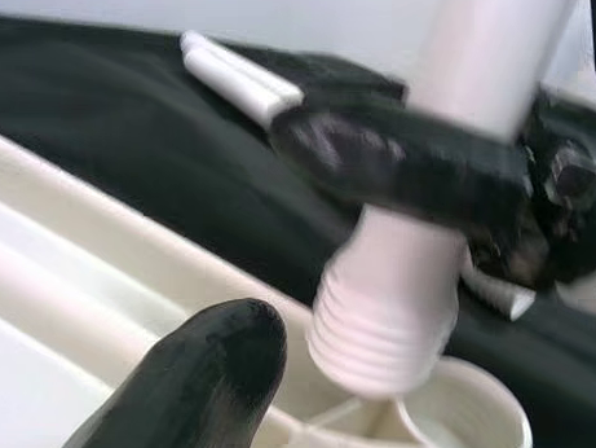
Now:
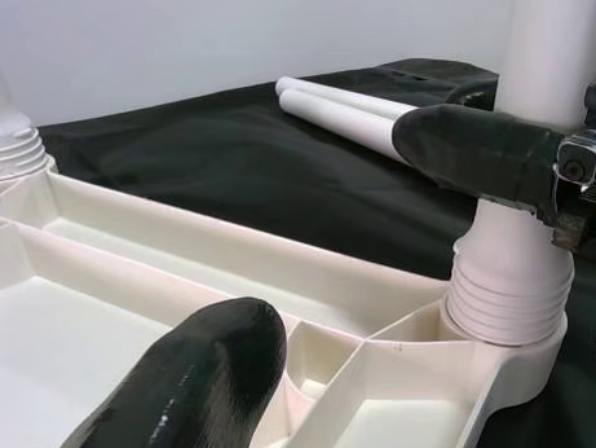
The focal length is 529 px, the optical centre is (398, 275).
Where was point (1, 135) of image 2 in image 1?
out of view
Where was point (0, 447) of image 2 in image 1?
out of view
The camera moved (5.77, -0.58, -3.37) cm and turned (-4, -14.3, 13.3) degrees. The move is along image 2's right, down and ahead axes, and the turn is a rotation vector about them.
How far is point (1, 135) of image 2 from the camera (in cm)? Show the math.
In image 1: out of view, so can't triangulate
Depth by eye ≈ 29.7 cm
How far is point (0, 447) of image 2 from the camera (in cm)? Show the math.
In image 1: out of view, so can't triangulate
Depth by eye ≈ 20.4 cm
